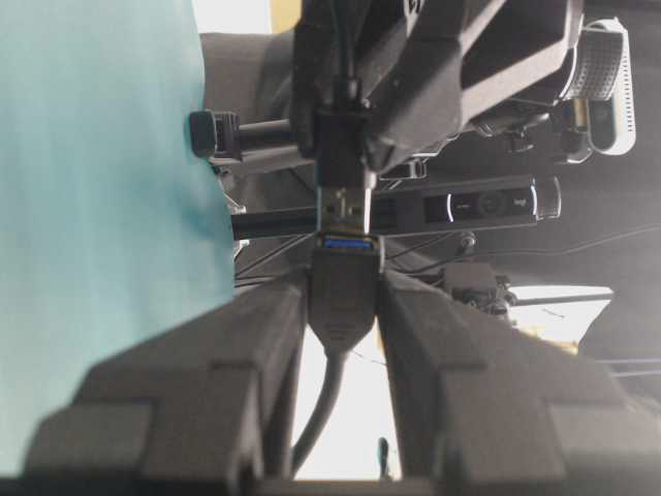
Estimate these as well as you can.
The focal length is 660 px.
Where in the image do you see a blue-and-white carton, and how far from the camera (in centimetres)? not in this picture
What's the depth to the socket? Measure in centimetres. ~16 centimetres
